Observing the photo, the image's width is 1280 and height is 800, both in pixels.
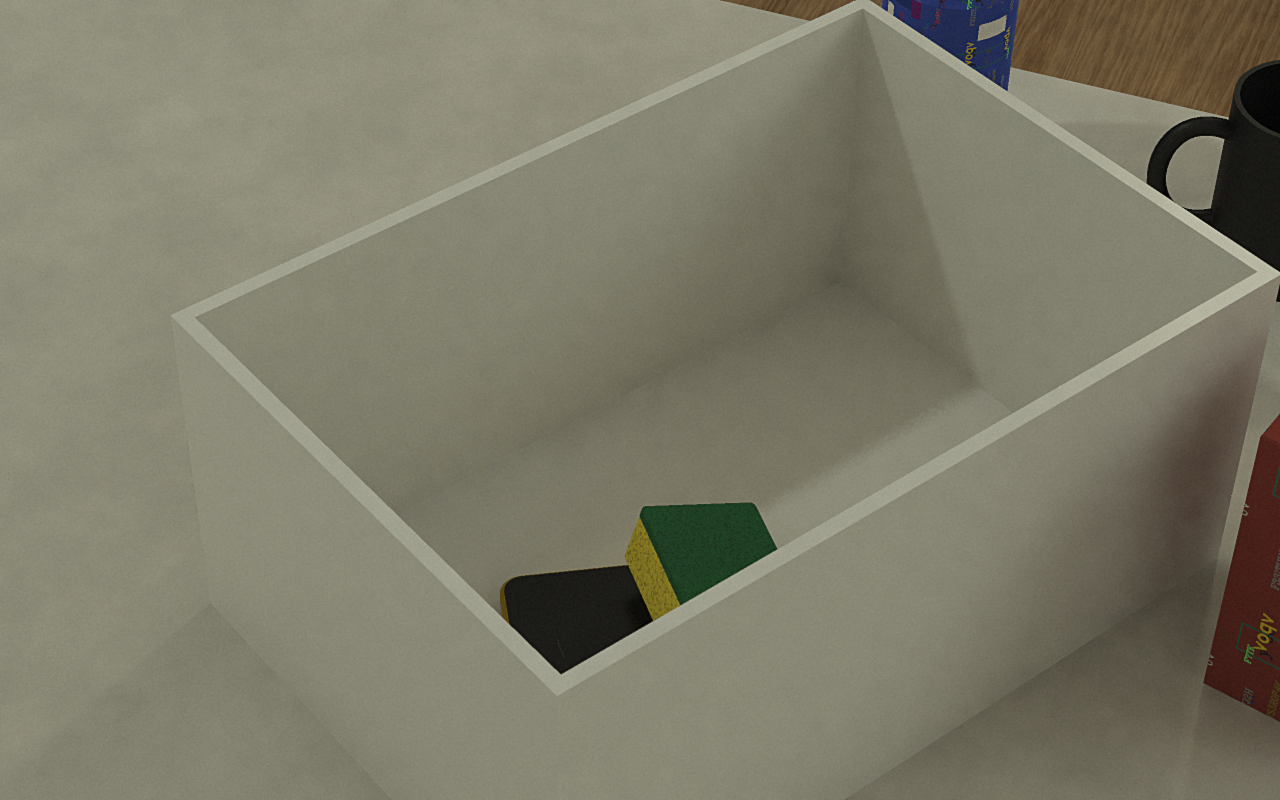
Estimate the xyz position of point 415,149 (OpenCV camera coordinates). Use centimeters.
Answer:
(-12.2, -13.6, 144.9)

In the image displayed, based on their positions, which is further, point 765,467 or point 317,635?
point 765,467

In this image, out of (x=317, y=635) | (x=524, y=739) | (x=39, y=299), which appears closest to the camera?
(x=524, y=739)

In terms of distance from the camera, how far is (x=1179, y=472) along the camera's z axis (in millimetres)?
1152

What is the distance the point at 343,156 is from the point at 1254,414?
0.502m

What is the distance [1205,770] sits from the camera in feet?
3.715

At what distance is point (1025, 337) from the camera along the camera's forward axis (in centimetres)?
126.0

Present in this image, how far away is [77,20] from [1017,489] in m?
0.715

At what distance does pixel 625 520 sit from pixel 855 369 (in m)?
0.156

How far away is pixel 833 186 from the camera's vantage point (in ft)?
4.318

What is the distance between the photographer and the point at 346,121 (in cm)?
146.7

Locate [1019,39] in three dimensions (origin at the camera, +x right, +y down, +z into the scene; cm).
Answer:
(39.6, -37.7, 278.0)

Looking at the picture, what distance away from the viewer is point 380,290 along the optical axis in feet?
3.757

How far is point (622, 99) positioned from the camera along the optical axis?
148.5 centimetres

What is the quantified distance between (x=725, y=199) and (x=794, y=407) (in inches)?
4.27

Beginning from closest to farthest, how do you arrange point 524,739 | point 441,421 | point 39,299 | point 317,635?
point 524,739 → point 317,635 → point 441,421 → point 39,299

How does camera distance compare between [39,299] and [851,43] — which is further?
[39,299]

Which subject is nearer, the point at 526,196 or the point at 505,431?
the point at 526,196

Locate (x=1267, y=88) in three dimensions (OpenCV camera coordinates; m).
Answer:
(0.319, -0.159, 1.354)

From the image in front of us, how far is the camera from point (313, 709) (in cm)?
114.6

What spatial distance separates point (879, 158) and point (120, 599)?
1.371 ft

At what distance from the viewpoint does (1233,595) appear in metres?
1.127

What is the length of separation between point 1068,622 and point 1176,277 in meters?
0.157
